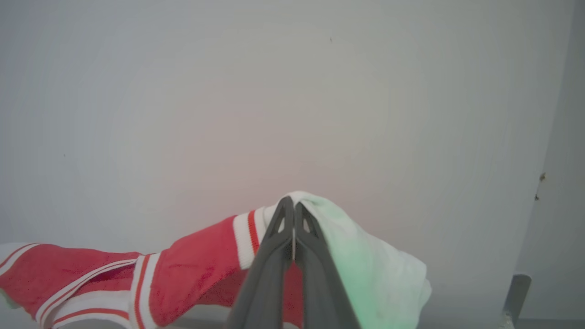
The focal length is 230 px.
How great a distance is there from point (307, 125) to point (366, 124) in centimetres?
7.2

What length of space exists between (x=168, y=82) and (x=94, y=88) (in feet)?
0.497

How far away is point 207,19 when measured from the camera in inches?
10.73

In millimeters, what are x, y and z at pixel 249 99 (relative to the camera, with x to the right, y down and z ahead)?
(-54, -83, 293)

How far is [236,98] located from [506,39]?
30.9 cm

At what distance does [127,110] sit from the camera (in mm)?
354

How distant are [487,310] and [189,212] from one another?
533 mm

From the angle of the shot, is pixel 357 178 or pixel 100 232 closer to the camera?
pixel 357 178

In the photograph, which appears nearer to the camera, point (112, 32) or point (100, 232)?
point (112, 32)

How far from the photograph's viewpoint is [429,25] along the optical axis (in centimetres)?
22.8

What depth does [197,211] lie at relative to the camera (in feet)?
1.267

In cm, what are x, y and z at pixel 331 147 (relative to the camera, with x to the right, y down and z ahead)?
(5.2, -2.2, 29.5)

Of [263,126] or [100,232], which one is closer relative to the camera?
[263,126]

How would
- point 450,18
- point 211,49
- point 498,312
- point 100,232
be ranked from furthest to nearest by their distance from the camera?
point 100,232, point 498,312, point 211,49, point 450,18

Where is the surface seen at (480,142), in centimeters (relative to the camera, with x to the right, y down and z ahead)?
(22.0, -2.6, 25.7)

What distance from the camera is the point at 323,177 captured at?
1.035 ft

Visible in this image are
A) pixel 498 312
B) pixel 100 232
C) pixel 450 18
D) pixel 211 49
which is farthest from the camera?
pixel 100 232

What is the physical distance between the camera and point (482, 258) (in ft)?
1.067

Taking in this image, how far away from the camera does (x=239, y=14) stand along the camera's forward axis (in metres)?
0.263

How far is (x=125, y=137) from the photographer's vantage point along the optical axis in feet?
1.212

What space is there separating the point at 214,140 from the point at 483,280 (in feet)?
1.527

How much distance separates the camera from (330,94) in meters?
0.269

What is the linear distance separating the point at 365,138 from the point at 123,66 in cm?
36.5
